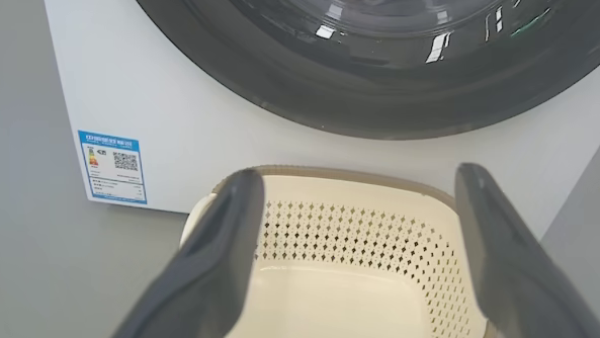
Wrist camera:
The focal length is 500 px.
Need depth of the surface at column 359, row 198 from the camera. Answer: Around 0.570 metres
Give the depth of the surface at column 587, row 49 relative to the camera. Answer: Around 0.378 metres
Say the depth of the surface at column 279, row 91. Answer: Around 0.457 metres
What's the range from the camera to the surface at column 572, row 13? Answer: Around 0.369 metres
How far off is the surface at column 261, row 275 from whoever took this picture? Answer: Around 0.609 metres
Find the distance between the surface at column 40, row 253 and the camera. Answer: Around 0.605 metres
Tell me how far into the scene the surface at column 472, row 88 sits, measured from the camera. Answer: Around 0.422 metres
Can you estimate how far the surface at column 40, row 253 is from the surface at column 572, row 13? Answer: Around 0.599 metres
